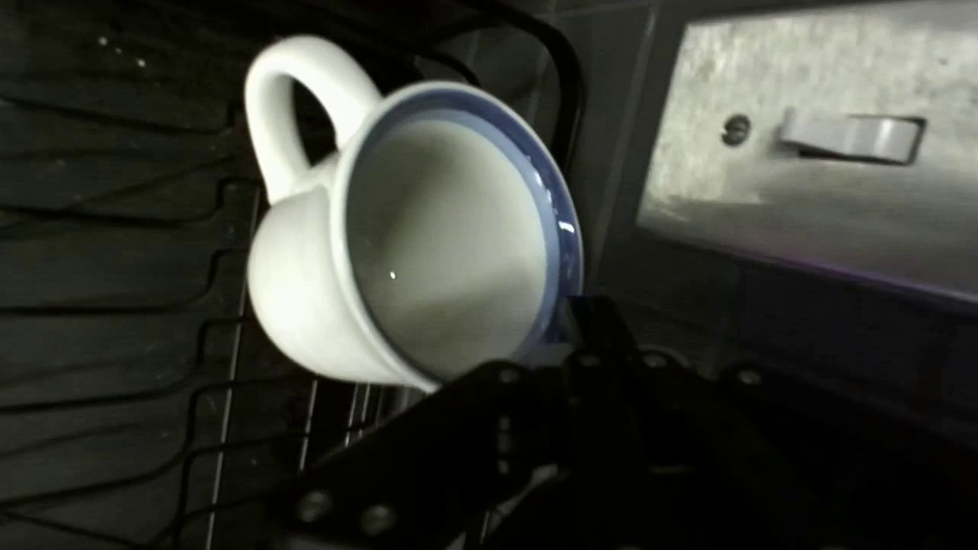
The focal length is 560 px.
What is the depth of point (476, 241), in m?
0.194
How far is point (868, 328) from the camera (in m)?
0.133
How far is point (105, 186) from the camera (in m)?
0.196
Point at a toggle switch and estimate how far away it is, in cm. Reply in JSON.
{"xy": [851, 139], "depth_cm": 13.1}
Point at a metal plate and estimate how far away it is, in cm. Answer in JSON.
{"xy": [825, 202], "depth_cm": 13.8}
